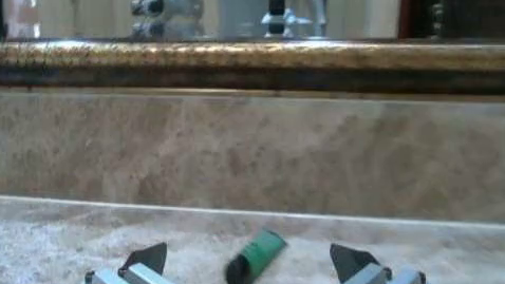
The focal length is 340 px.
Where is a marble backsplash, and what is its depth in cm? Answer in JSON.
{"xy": [459, 162], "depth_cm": 42.7}
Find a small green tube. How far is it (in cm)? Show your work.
Location: (245, 267)
Endpoints: (242, 250), (264, 270)
Span in the image = √((264 - 242)² + (270 - 250)²) = 30 px
True span ≈ 3.0 cm
Depth = focal length · true span / span in the image = 340 · 3.0 / 30 = 34.0 cm
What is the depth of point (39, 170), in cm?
50.0
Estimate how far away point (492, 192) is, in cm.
42.7
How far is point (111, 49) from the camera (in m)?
0.446
